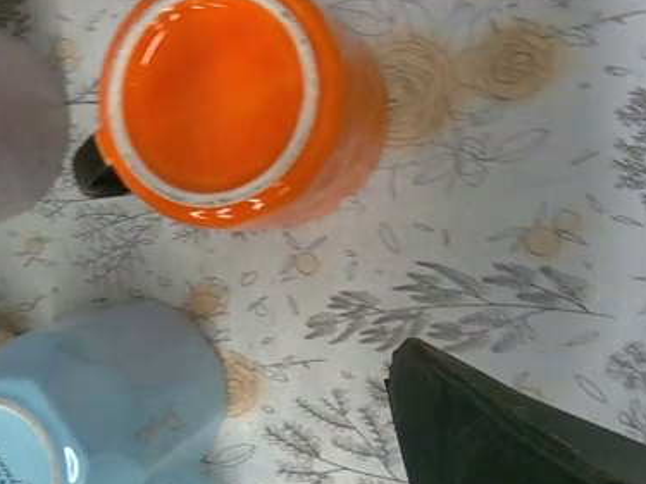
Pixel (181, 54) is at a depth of 23cm.
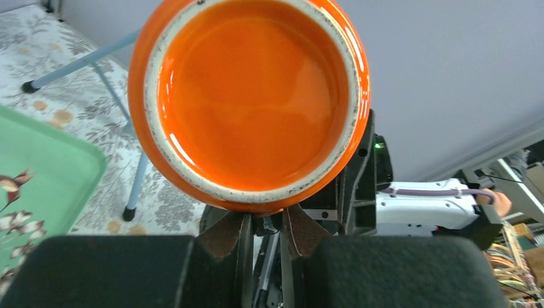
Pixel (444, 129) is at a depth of 69cm.
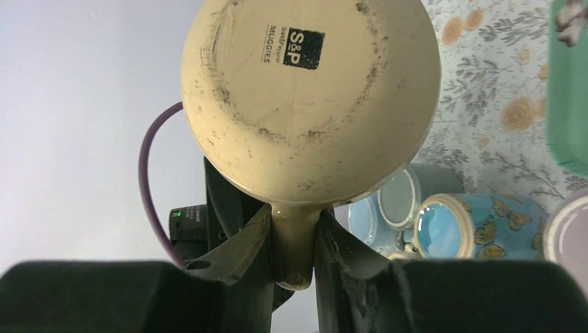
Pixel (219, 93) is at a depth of 9cm.
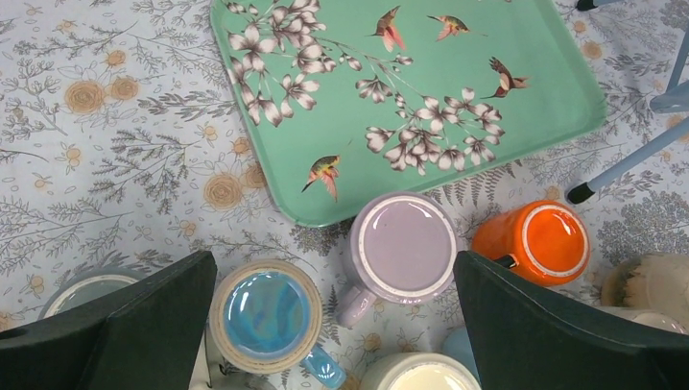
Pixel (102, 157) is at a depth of 43cm.
